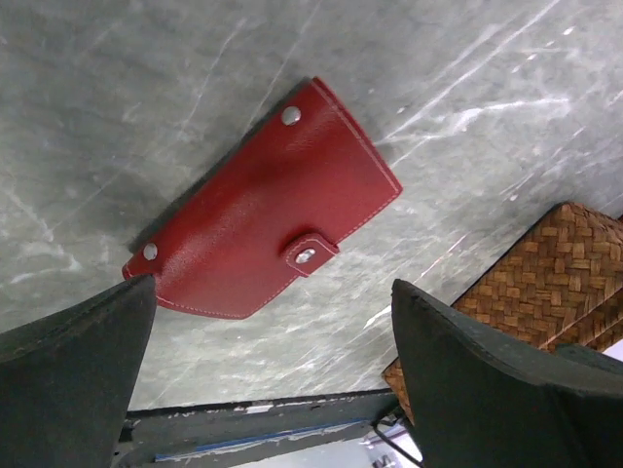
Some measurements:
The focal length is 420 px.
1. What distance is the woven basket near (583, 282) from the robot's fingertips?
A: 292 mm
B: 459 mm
A
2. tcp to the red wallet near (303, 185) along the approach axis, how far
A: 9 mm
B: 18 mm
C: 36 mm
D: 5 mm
C
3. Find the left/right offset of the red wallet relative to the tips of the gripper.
Right 11 mm
